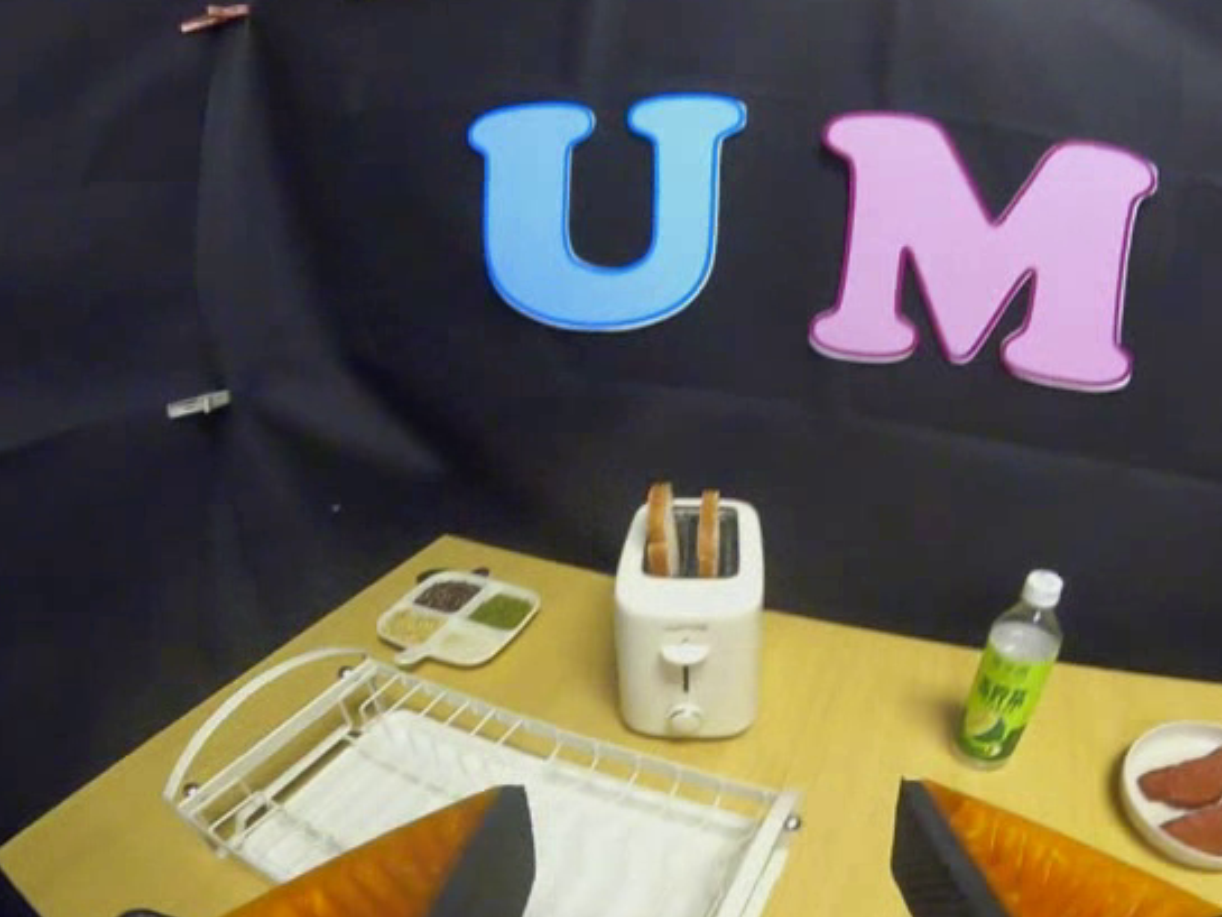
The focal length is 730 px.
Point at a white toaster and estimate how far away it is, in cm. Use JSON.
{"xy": [684, 624], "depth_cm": 55.9}
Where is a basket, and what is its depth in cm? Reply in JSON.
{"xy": [655, 837], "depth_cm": 49.3}
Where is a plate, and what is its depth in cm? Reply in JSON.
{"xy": [1173, 740], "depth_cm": 58.3}
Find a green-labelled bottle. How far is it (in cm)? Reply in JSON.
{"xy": [1023, 635], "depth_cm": 54.1}
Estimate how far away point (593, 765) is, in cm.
56.3
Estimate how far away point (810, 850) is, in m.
0.50
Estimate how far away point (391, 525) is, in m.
1.00
